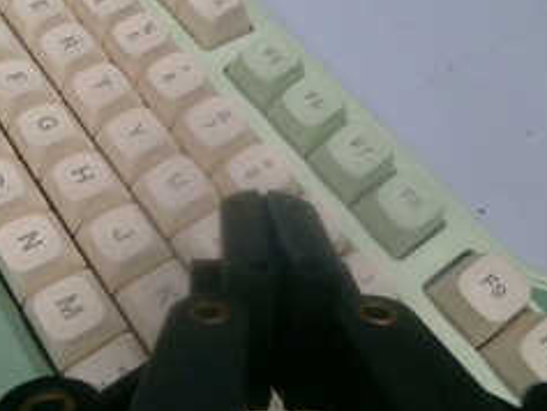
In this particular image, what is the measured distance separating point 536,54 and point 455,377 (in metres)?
0.229

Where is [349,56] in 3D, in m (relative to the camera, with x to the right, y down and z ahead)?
(0.031, -0.062, 0.217)

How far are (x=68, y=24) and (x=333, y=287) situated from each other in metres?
0.118

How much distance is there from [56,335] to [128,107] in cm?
6.5

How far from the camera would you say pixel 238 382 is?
0.059 meters

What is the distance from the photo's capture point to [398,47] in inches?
8.96

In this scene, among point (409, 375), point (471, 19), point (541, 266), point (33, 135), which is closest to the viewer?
point (409, 375)

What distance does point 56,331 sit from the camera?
4.01 inches

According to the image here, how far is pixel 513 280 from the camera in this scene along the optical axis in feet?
0.411

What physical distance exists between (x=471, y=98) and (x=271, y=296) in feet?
0.571

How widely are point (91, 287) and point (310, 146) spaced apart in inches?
2.73

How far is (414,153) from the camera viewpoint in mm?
196

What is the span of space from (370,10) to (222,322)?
8.03 inches

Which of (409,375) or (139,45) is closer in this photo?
(409,375)

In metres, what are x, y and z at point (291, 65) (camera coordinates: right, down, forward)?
(0.005, -0.040, 0.147)

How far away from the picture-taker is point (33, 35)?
0.144m

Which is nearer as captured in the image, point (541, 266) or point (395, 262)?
point (395, 262)

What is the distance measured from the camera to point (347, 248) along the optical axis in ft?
0.408

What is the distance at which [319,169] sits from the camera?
5.49 inches

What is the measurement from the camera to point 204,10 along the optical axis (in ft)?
0.506

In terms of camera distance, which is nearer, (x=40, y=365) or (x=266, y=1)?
(x=40, y=365)

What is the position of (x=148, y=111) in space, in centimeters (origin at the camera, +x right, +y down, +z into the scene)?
(-3.4, -2.5, 13.5)

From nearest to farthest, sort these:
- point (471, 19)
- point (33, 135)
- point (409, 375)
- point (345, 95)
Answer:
point (409, 375), point (33, 135), point (345, 95), point (471, 19)
